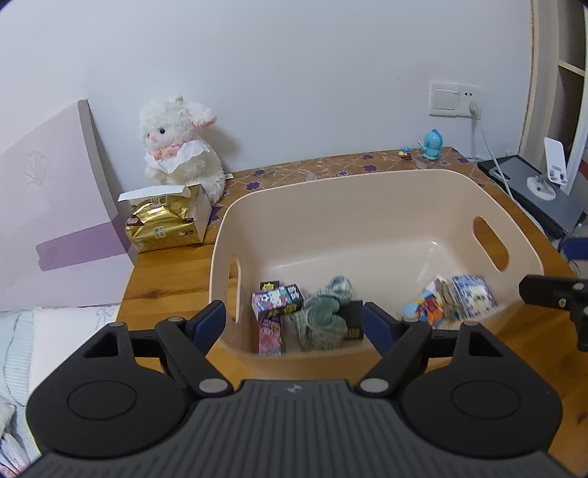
### To find the white plush toy in a copy of this photo flipped top-to-bottom, should you look on the left or right?
left

### Suppose the white plush toy and a cup placed at the exact middle of the image trade positions. Which way does the cup travel, right or left?
left

### Someone mistakenly called the smaller of these two the bigger one. Which did they call bigger, the gold packet at [170, 216] or the small cartoon-printed box at [286, 299]?
the small cartoon-printed box

